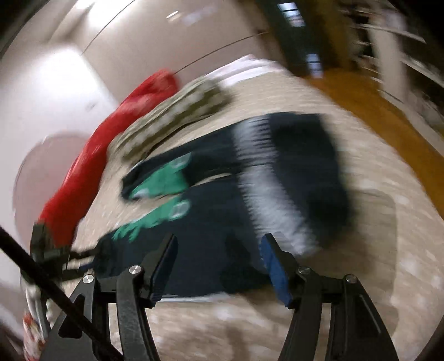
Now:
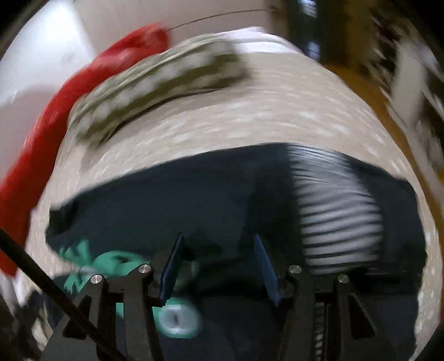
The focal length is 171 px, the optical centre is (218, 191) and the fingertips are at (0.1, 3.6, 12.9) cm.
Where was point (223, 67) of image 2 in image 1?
[211, 99]
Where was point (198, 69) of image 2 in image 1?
[196, 104]
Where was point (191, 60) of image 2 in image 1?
[190, 98]
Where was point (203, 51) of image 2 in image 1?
[196, 91]
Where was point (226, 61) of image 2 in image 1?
[212, 94]
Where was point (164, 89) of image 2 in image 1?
[177, 120]
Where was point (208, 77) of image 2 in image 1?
[202, 107]
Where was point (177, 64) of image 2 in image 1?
[182, 103]
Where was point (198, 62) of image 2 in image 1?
[194, 99]
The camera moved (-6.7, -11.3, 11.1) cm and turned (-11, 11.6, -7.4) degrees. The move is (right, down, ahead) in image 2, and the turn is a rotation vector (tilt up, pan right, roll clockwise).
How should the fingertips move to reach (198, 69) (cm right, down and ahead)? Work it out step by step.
Match in image 1: (196, 104)
Lens distortion: noticeable, but triangulation still works here
With the camera's turn undone = (196, 104) rotated by (11, -11.6, 7.4) degrees = (170, 47)
Shift in x = 170 - 198 = -28 px
Pixels from centre = 170 - 218 = -48 px
Depth = (focal length * move right - pixels from centre * move ahead) / shift = (171 * (-6.7) - (-48) * 11.1) / (-28) = (-1145.7 - (-532.8)) / (-28) = -612.9 / (-28) = 21.9 cm
Right of the camera ≈ -3.2 cm
Down from the camera ≈ -19.2 cm
From the fingertips = (right, down, depth) - fingertips = (-3.2, -19.2, 21.9) - (0.1, 3.6, 12.9) = (-3.3, -22.8, 9.0) cm
Between the fingers? no
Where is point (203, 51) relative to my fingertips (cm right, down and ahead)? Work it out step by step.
Match in image 1: (196, 91)
Lens distortion: noticeable, but triangulation still works here
With the camera's turn undone = (196, 91) rotated by (11, -11.6, 7.4) degrees = (171, 29)
Shift in x = 171 - 203 = -32 px
Pixels from centre = 171 - 218 = -47 px
Depth = (focal length * move right - pixels from centre * move ahead) / shift = (171 * (-6.7) - (-47) * 11.1) / (-32) = (-1145.7 - (-521.7)) / (-32) = -624 / (-32) = 19.5 cm
Right of the camera ≈ -2.3 cm
Down from the camera ≈ -21.4 cm
From the fingertips = (right, down, depth) - fingertips = (-2.3, -21.4, 19.5) - (0.1, 3.6, 12.9) = (-2.4, -25.0, 6.6) cm
Between the fingers? no
